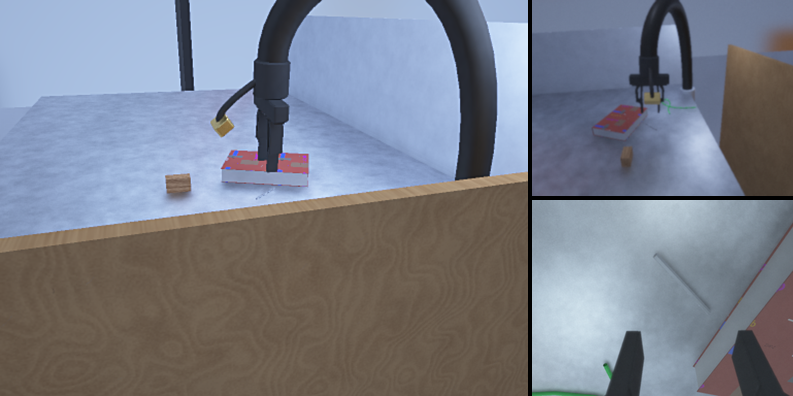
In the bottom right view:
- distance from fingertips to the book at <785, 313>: 0.090 metres.
